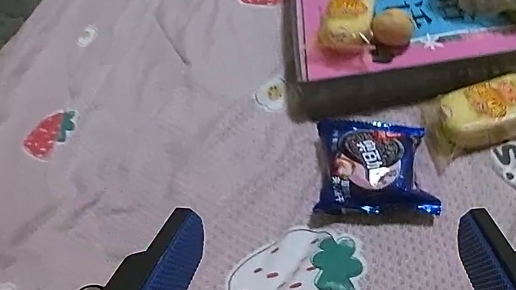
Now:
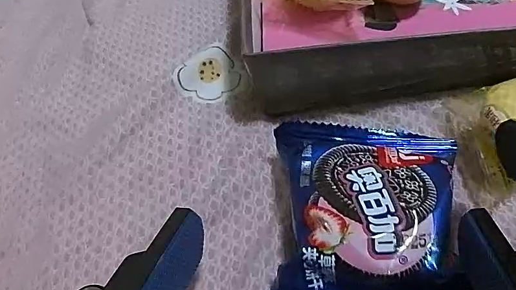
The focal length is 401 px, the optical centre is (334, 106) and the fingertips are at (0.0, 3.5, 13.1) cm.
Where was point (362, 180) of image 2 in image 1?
[364, 146]
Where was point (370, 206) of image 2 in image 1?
[368, 157]
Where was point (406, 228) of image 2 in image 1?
[386, 166]
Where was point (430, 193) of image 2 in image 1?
[401, 150]
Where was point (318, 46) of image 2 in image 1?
[342, 76]
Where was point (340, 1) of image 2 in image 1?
[355, 47]
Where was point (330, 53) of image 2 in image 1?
[349, 80]
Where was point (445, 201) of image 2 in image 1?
[408, 154]
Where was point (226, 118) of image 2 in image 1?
[287, 119]
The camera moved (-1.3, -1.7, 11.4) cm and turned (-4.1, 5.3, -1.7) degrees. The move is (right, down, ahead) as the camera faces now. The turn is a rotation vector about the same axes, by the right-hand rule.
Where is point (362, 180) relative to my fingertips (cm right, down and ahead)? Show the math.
Same point in image 1: (364, 146)
Lens distortion: small
Corrected for the turn = (364, 146) rotated by (4.1, -5.3, 1.7) degrees = (326, 117)
Parallax in y = 117 - 180 = -63 px
Pixels from centre = 117 - 106 = 11 px
Depth = (focal length * move down - pixels from centre * move ahead) / parallax = (401 * (-1.7) - 11 * 11.4) / (-63) = (-681.7 - 125.4) / (-63) = -807.1 / (-63) = 12.8 cm
Right of the camera = (x - centre x) * depth / focal length = (362 - 334) * 12.8 / 401 = 0.9 cm
Down from the camera = (y - centre y) * depth / focal length = (180 - 106) * 12.8 / 401 = 2.4 cm
From the fingertips = (right, down, depth) - fingertips = (0.9, 2.4, 12.8) - (0.0, 3.5, 13.1) = (0.9, -1.1, -0.3) cm
Between the fingers? maybe
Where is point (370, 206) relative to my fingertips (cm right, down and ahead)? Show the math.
Same point in image 1: (368, 157)
Lens distortion: small
Corrected for the turn = (368, 157) rotated by (4.1, -5.3, 1.7) degrees = (330, 128)
Parallax in y = 128 - 206 = -78 px
Pixels from centre = 128 - 106 = 22 px
Depth = (focal length * move down - pixels from centre * move ahead) / parallax = (401 * (-1.7) - 22 * 11.4) / (-78) = (-681.7 - 250.8) / (-78) = -932.5 / (-78) = 12.0 cm
Right of the camera = (x - centre x) * depth / focal length = (370 - 334) * 12.0 / 401 = 1.1 cm
Down from the camera = (y - centre y) * depth / focal length = (206 - 106) * 12.0 / 401 = 3.0 cm
From the fingertips = (right, down, depth) - fingertips = (1.1, 3.0, 12.0) - (0.0, 3.5, 13.1) = (1.1, -0.5, -1.1) cm
Between the fingers? yes
